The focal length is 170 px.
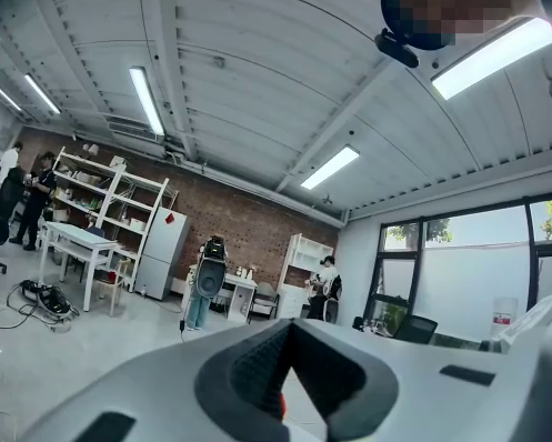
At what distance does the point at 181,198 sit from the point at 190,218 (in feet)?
1.49

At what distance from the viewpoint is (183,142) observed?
266.5cm

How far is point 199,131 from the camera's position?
255.7 centimetres

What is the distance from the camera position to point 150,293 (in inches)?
86.72

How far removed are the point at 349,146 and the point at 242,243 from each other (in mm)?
2583

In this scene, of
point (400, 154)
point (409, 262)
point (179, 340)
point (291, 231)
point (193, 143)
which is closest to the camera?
point (179, 340)

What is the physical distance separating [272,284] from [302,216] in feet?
5.57

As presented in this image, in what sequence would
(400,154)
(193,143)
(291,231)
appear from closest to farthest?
(400,154) < (193,143) < (291,231)

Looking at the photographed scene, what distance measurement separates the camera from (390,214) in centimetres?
290.8

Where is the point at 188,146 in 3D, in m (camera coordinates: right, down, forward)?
(-1.567, -1.358, 2.749)

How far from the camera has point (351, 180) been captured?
2.65m

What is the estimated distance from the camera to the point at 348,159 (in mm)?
1767

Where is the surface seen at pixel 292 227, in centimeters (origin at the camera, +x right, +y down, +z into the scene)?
(37.2, 13.5, 372.9)

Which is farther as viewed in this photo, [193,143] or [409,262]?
[193,143]

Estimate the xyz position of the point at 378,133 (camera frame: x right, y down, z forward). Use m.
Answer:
(1.147, -1.033, 1.636)

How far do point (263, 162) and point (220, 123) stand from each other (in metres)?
1.00

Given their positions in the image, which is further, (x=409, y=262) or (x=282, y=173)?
(x=282, y=173)

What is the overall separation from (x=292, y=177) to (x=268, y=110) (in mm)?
1218

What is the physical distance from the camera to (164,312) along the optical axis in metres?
1.95

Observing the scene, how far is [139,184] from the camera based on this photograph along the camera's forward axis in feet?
9.13

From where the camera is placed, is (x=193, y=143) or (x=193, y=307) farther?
(x=193, y=143)

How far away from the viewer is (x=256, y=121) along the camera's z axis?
2.11m

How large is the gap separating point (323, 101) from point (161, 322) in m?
3.16
